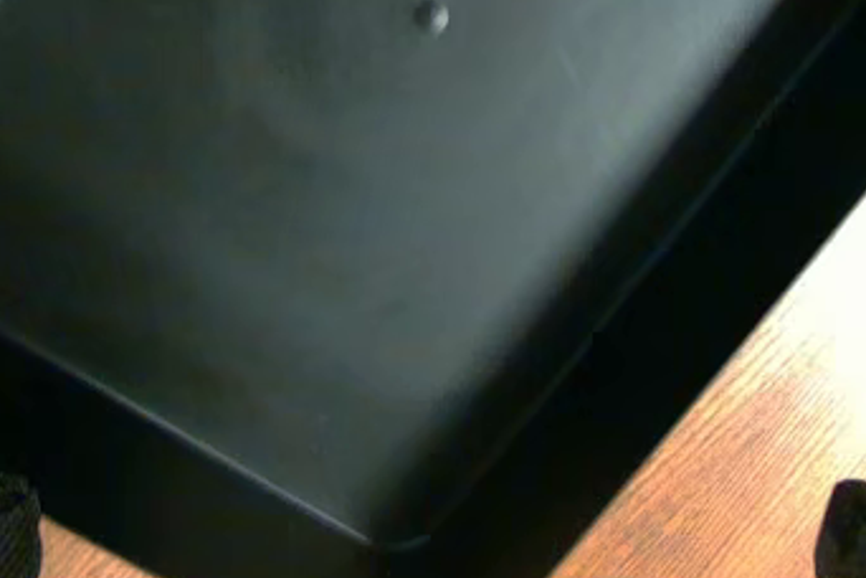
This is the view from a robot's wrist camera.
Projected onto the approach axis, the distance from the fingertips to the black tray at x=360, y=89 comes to 12.2 centimetres.
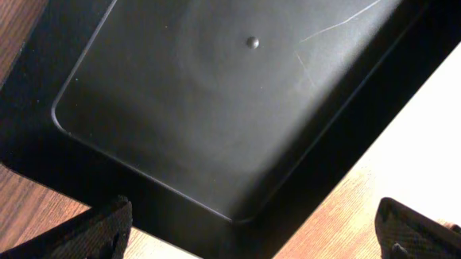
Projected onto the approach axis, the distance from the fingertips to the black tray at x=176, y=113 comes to 9.4 centimetres.
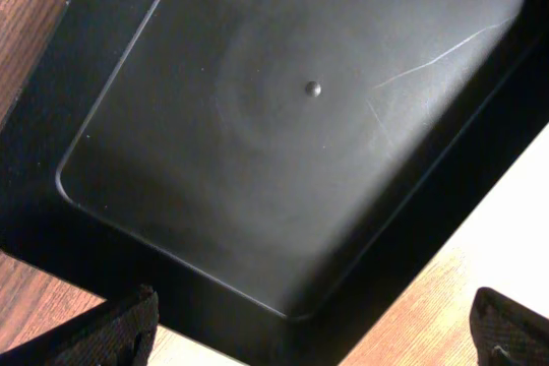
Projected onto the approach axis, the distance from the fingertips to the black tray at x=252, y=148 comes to 9.9 centimetres.
